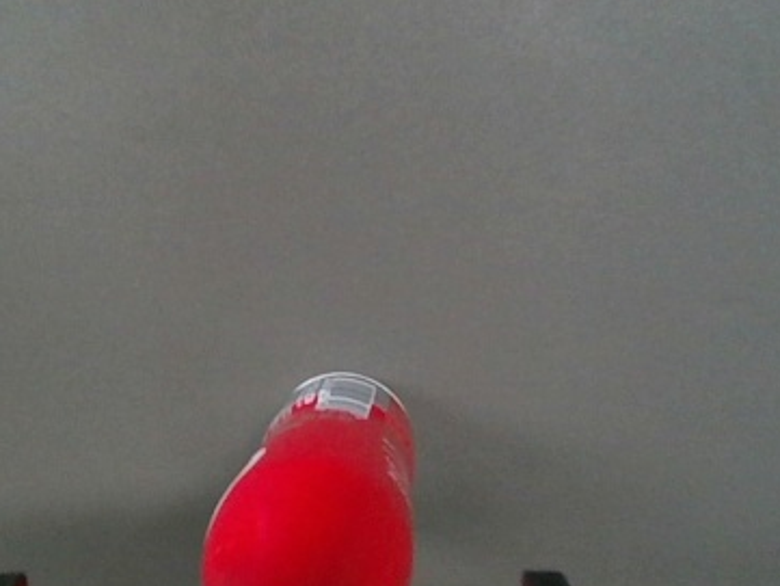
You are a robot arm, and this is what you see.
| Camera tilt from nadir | 6 degrees |
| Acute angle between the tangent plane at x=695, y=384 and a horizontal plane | 0 degrees |
